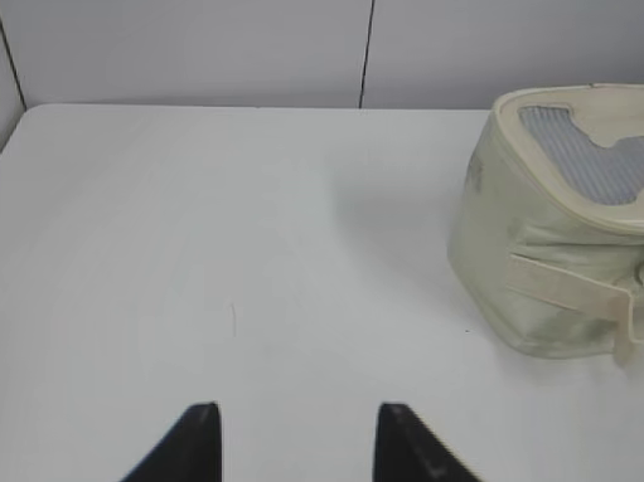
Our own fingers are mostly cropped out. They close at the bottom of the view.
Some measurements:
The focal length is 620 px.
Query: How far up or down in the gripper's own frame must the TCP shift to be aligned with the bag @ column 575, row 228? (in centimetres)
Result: 3.5 cm down
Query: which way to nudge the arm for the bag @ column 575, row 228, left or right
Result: Right
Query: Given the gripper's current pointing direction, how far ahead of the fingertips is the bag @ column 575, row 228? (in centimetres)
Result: ~27.5 cm
